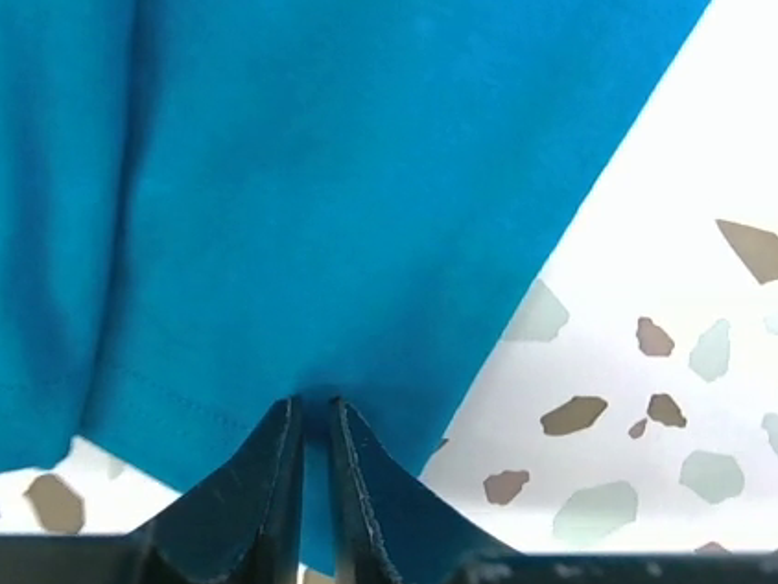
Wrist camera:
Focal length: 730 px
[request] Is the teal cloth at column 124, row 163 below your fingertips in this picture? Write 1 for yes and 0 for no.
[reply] 0
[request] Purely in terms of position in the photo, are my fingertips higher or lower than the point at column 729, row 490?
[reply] higher
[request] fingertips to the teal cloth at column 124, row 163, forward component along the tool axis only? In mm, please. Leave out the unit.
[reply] 27
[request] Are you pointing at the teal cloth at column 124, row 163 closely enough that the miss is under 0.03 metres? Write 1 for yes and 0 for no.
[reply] 0
